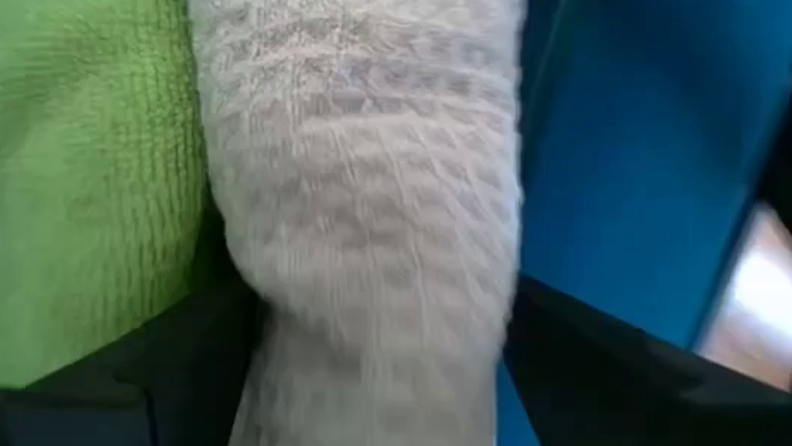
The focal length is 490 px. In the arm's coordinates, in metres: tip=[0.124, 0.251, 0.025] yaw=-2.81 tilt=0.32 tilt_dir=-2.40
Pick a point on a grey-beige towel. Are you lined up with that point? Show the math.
Grey-beige towel: at (366, 129)
Spot straight below the gripper: (382, 287)
Offset right in the picture ≈ -0.014 m
Offset up in the picture ≈ 0.037 m
Picture right, in the arm's axes = (cos(yaw), sin(yaw)) = (cos(-2.81), sin(-2.81)) = (-0.946, -0.326)
Picture up, in the arm's axes = (-sin(yaw), cos(yaw)) = (0.326, -0.946)
Move = offset right * picture right + offset up * picture up = -0.014 * (-0.946, -0.326) + 0.037 * (0.326, -0.946) = (0.025, -0.030) m
New position = tip + move = (0.124, 0.251) + (0.025, -0.030) = (0.149, 0.221) m
Length of the move = sqrt(0.025^2 + (-0.030)^2) = 0.039 m
Lined up (within 0.02 m)? 0.039 >= 0.02, so no
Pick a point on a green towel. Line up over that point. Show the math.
Green towel: at (39, 143)
Spot straight below the gripper: (382, 287)
Offset right in the picture ≈ -0.066 m
Offset up in the picture ≈ 0.034 m
Picture right, in the arm's axes = (cos(yaw), sin(yaw)) = (cos(-2.81), sin(-2.81)) = (-0.946, -0.326)
Picture up, in the arm's axes = (-sin(yaw), cos(yaw)) = (0.326, -0.946)
Move = offset right * picture right + offset up * picture up = -0.066 * (-0.946, -0.326) + 0.034 * (0.326, -0.946) = (0.074, -0.011) m
New position = tip + move = (0.124, 0.251) + (0.074, -0.011) = (0.198, 0.240) m
Length of the move = sqrt(0.074^2 + (-0.011)^2) = 0.075 m
Lined up before the move (within 0.02 m)? 0.075 >= 0.02, so no
